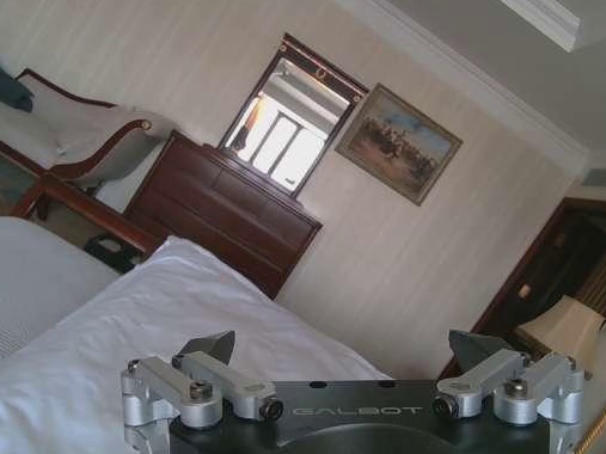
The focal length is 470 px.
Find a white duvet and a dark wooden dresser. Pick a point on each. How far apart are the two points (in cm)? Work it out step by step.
White duvet: pixel (35, 423), depth: about 56.8 cm
Dark wooden dresser: pixel (200, 196), depth: about 306.6 cm
Gap in the image plane: about 63.3 cm
Depth gap = 306.6 - 56.8 = 249.8 cm
Total distance = sqrt(gap in the image plane^2 + depth gap^2) = sqrt(63.3^2 + 249.8^2) = 257.7 cm
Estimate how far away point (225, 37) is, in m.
3.38
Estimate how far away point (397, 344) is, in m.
3.77
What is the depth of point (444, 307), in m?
3.76
